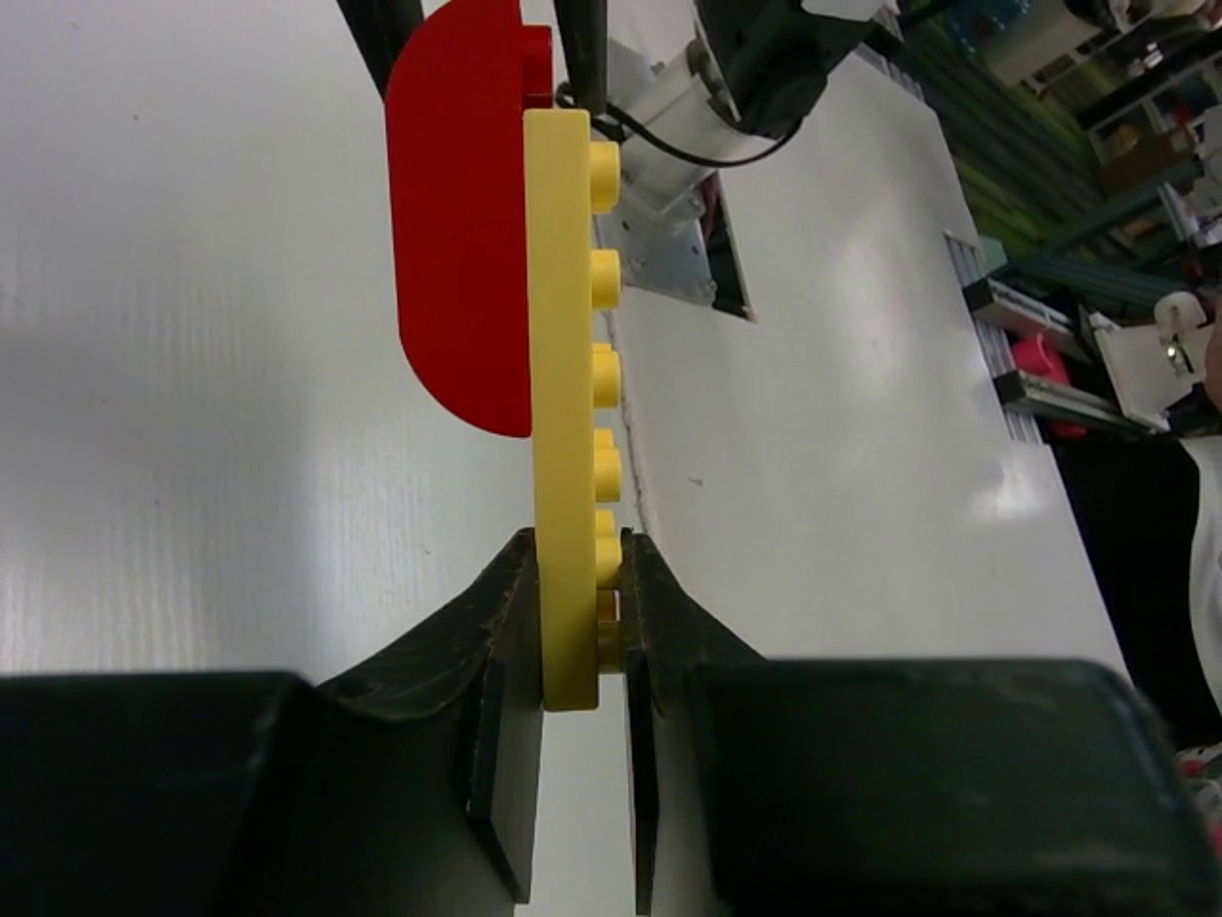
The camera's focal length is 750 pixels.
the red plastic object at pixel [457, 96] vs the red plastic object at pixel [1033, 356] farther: the red plastic object at pixel [1033, 356]
